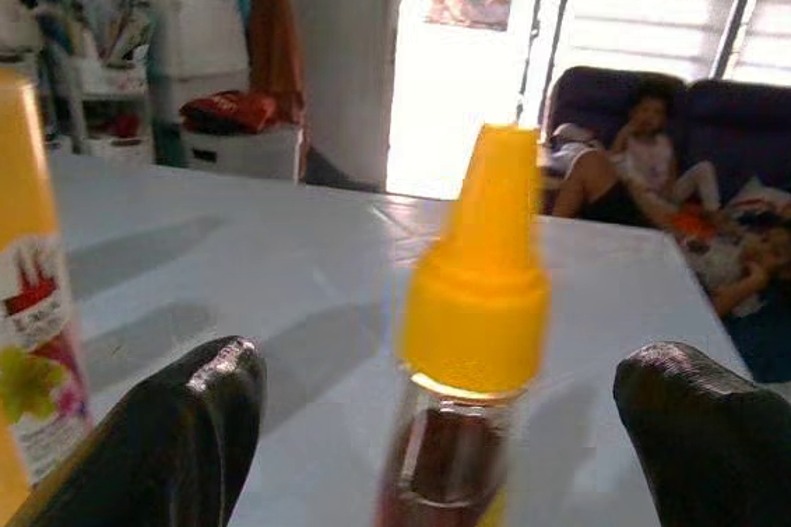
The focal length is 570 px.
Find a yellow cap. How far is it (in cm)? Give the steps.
Position in the image: (481, 290)
Opposite edges: (463, 387), (507, 126)
Apparent span = √((507 − 463)² + (387 − 126)²) = 265 px
True span ≈ 4.8 cm
Distance = focal length × true span / apparent span = 570 × 4.8 / 265 = 10.3 cm
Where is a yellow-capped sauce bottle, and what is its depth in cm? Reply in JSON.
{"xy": [18, 394], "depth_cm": 15.7}
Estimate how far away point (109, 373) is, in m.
0.30
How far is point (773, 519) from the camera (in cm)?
6.4
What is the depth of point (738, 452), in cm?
7.0
